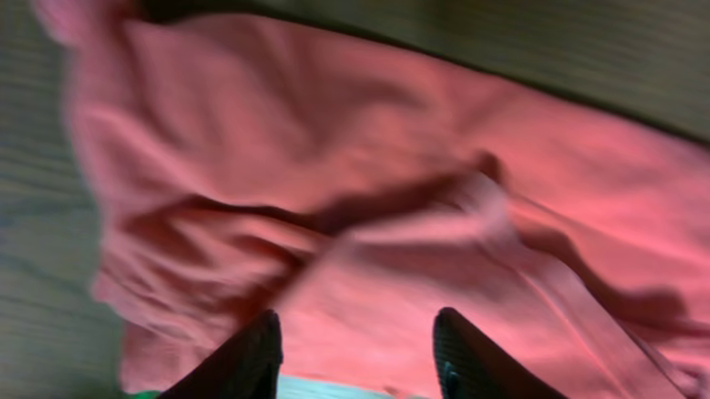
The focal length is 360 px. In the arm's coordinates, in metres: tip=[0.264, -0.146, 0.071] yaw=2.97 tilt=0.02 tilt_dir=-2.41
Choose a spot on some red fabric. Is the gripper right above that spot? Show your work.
Red fabric: pixel (286, 143)
Spot straight below the gripper: (354, 197)
Gap right in the picture ~ -0.029 m
Gap up in the picture ~ 0.025 m
Picture right, in the arm's axes = (cos(yaw), sin(yaw)) = (cos(2.97), sin(2.97)) = (-0.985, 0.171)
Picture up, in the arm's axes = (-sin(yaw), cos(yaw)) = (-0.171, -0.985)
Move = gap right * picture right + gap up * picture up = -0.029 * (-0.985, 0.171) + 0.025 * (-0.171, -0.985) = (0.024, -0.030) m
Target = tip + move = (0.264, -0.146) + (0.024, -0.030) = (0.288, -0.176) m
Length of the move = sqrt(0.024**2 + (-0.030)**2) = 0.038 m
Lined up (within 0.02 m)? 0.038 >= 0.02, so no
